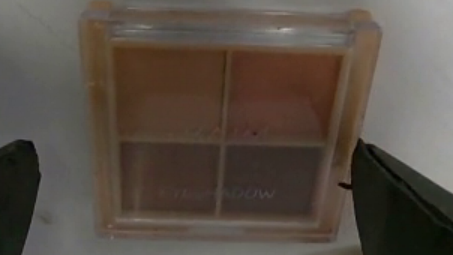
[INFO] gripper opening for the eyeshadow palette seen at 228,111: 68 mm
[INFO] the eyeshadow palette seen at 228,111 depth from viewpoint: 149 mm
